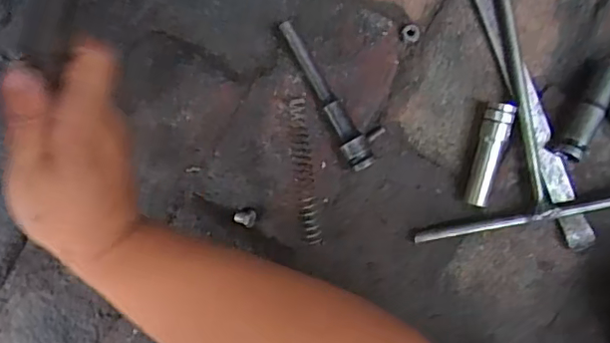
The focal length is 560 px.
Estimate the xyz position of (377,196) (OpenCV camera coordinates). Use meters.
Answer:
(0.058, 0.021, 0.450)

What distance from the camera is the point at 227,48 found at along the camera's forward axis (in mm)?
457

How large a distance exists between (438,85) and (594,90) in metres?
0.115

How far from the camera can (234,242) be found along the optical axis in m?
0.457

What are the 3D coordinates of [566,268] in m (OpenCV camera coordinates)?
(0.205, 0.076, 0.436)

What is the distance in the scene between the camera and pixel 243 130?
0.452 m

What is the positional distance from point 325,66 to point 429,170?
0.383 feet

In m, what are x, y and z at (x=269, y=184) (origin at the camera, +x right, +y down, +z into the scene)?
(-0.029, 0.011, 0.452)

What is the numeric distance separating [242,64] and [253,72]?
0.013 meters

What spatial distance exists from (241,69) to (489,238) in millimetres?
241

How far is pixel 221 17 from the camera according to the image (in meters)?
0.455

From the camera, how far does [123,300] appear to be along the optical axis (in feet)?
0.965

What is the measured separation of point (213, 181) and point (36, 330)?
20.2 cm

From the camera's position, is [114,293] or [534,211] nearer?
[114,293]

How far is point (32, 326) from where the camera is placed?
0.478m

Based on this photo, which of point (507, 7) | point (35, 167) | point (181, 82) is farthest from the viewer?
point (181, 82)

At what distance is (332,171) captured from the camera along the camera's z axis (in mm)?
448

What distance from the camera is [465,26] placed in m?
0.431

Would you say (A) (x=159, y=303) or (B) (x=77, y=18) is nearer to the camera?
(A) (x=159, y=303)

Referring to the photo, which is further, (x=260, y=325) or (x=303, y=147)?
(x=303, y=147)

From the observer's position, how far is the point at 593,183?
17.13 inches

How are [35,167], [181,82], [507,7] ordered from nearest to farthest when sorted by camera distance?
[35,167], [507,7], [181,82]

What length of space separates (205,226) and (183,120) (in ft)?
0.292
